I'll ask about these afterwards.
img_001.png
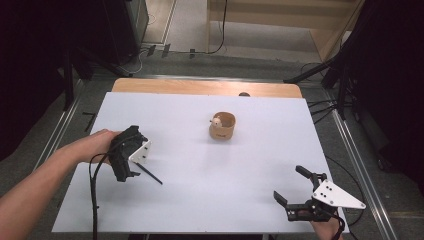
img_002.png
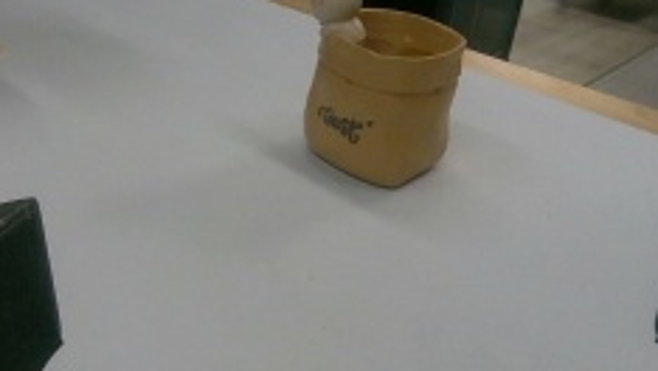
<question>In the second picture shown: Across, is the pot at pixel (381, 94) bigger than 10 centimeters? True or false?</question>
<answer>False.</answer>
